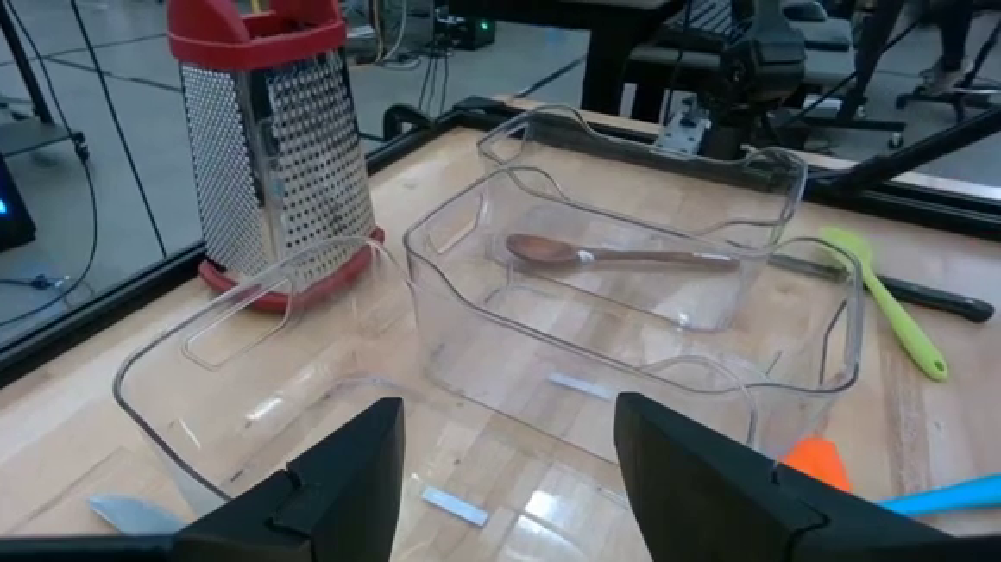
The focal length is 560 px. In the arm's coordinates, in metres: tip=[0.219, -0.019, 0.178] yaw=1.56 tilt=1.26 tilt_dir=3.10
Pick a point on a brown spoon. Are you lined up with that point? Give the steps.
Brown spoon: at (535, 249)
Where the gripper would land if lowered straight down: below the picture
Error right in the picture: about 0.084 m
Error up in the picture: about 0.389 m
Picture right, in the arm's axes = (cos(yaw), sin(yaw)) = (cos(1.56), sin(1.56)) = (0.011, 1.000)
Picture up, in the arm's axes = (-sin(yaw), cos(yaw)) = (-1.000, 0.011)
Move = error right * picture right + error up * picture up = 0.084 * (0.011, 1.000) + 0.389 * (-1.000, 0.011) = (-0.388, 0.088) m
Target = tip + move = (0.219, -0.019) + (-0.388, 0.088) = (-0.169, 0.069) m
Distance to move = sqrt((-0.388)^2 + 0.088^2) = 0.398 m
Lined up (within 0.02 m)? 0.398 >= 0.02, so no
